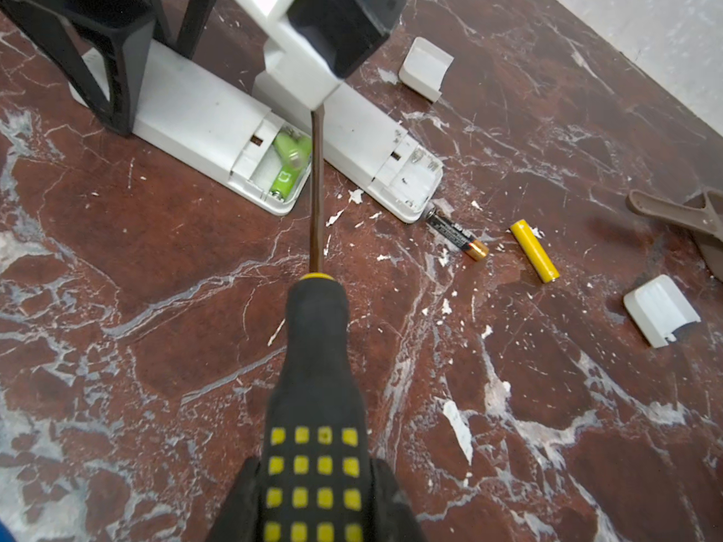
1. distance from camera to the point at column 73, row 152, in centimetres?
That's 16.6 cm.
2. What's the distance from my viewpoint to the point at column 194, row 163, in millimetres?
The depth is 187 mm.
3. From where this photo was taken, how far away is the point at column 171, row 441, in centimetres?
Maybe 14.0 cm.
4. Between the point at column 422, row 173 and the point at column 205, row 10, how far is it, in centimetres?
That's roughly 15.4 cm.
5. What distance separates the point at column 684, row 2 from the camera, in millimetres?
Somewhere near 512 mm.
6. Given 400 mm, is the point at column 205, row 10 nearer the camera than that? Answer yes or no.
yes
